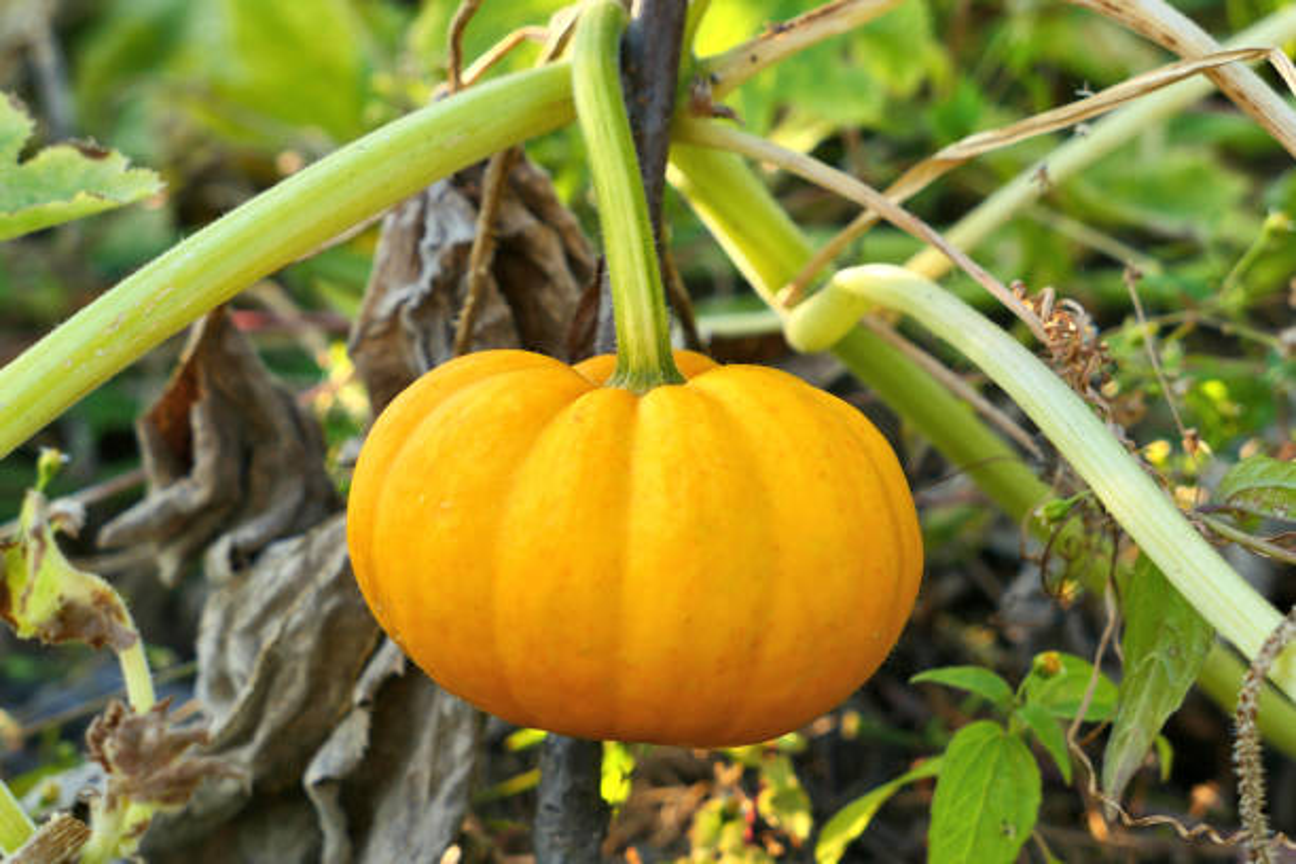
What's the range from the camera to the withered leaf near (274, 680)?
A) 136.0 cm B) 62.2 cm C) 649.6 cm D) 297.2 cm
B
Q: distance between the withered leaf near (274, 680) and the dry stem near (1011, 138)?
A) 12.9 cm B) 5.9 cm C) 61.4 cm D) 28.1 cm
D
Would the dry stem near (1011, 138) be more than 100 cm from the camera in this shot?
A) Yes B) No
B
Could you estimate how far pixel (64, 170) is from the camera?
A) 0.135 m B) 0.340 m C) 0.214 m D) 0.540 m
D
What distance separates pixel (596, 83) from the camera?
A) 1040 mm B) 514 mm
B
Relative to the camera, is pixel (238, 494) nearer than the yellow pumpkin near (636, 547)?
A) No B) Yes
A
